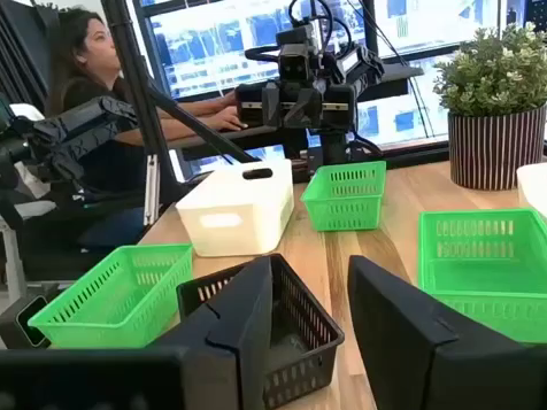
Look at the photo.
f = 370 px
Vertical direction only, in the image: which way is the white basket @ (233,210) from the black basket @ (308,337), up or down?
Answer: up
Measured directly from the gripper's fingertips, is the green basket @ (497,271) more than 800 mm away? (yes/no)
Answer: No.
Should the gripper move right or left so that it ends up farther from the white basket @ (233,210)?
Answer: right
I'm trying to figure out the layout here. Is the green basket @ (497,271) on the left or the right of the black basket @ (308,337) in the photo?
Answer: right
